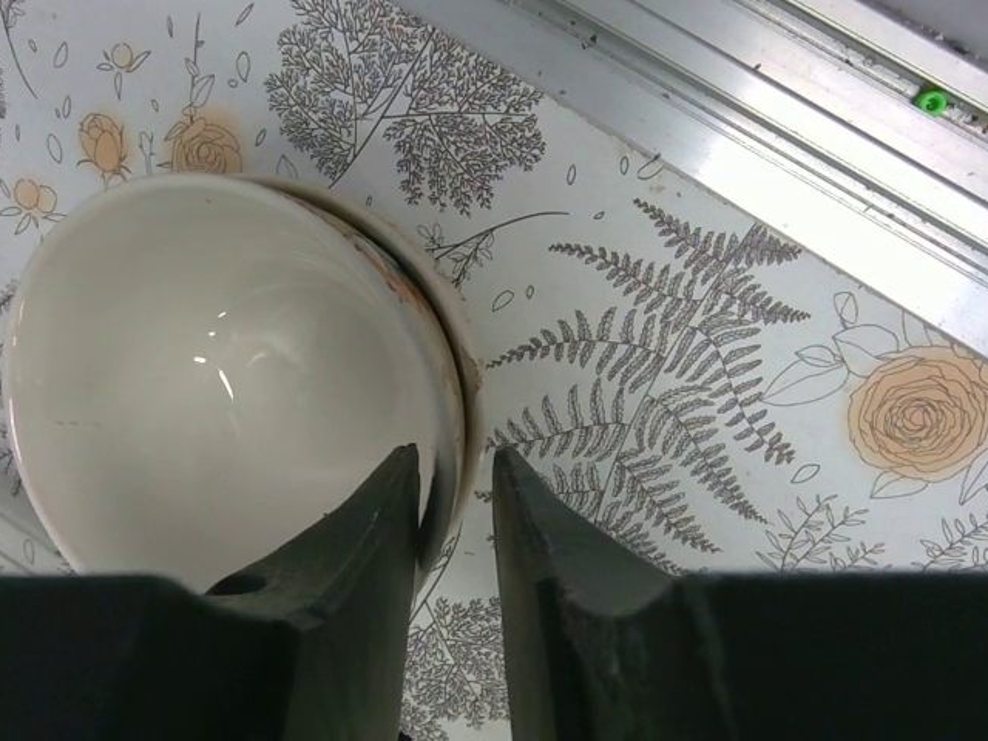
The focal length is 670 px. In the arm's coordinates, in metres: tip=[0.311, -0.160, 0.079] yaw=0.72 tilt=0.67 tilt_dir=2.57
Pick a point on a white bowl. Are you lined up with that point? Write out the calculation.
White bowl: pixel (223, 385)
Spot straight below the gripper: (505, 382)
Gap right in the image ≈ -0.076 m
Gap up in the image ≈ 0.006 m
Image right, in the arm's axes = (cos(yaw), sin(yaw)) = (cos(0.72), sin(0.72)) = (0.752, 0.659)
Image up, in the arm's axes = (-sin(yaw), cos(yaw)) = (-0.659, 0.752)
Move = gap right * image right + gap up * image up = -0.076 * (0.752, 0.659) + 0.006 * (-0.659, 0.752) = (-0.061, -0.046) m
Goal = tip + move = (0.311, -0.160) + (-0.061, -0.046) = (0.250, -0.206) m
Length of the move = sqrt((-0.061)^2 + (-0.046)^2) = 0.076 m
Lined up (within 0.02 m)? 0.076 >= 0.02, so no
